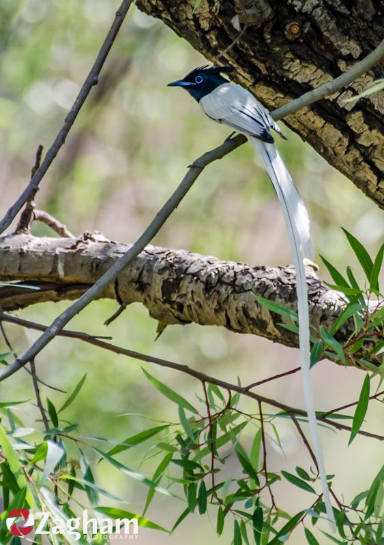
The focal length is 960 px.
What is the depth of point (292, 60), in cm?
92.4
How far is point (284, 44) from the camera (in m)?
0.920
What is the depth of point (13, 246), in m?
1.199
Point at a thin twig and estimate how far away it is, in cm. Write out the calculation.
Pixel: (264, 454)
Endpoints: (259, 401), (273, 507)
Apparent size = √((273 - 259)² + (507 - 401)²) = 107 px
True size ≈ 9.2 cm
Depth = focal length × true size / apparent size = 960 × 9.2 / 107 = 82.5 cm
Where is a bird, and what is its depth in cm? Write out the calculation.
Pixel: (290, 201)
Endpoints: (229, 68), (335, 528)
Apparent size = √((335 - 229)² + (528 - 68)²) = 472 px
True size ≈ 43.7 cm
Depth = focal length × true size / apparent size = 960 × 43.7 / 472 = 88.9 cm
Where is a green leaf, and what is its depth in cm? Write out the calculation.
Pixel: (132, 473)
Endpoints: (93, 448), (174, 496)
Apparent size = √((174 - 93)² + (496 - 448)²) = 94 px
True size ≈ 7.5 cm
Depth = focal length × true size / apparent size = 960 × 7.5 / 94 = 76.6 cm
